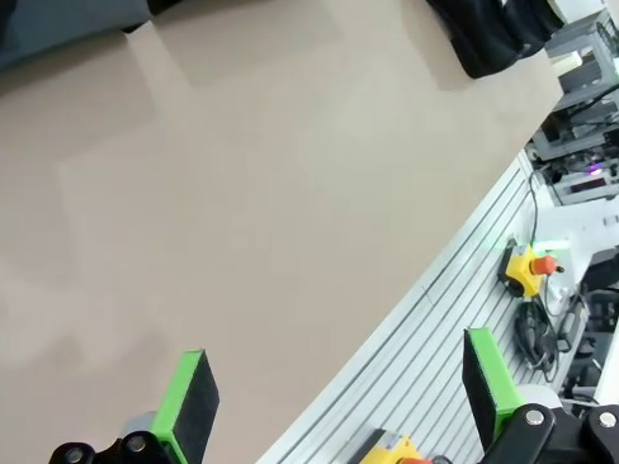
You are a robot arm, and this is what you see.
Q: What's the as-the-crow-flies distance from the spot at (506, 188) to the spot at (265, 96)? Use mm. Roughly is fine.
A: about 688 millimetres
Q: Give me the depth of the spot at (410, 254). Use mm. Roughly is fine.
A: about 518 millimetres
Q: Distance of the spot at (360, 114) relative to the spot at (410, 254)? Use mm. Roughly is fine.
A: about 168 millimetres
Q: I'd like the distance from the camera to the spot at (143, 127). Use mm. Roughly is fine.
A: about 355 millimetres
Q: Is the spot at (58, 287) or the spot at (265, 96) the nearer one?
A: the spot at (58, 287)
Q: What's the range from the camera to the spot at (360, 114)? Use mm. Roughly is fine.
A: about 507 millimetres
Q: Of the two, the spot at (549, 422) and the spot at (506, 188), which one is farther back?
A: the spot at (506, 188)
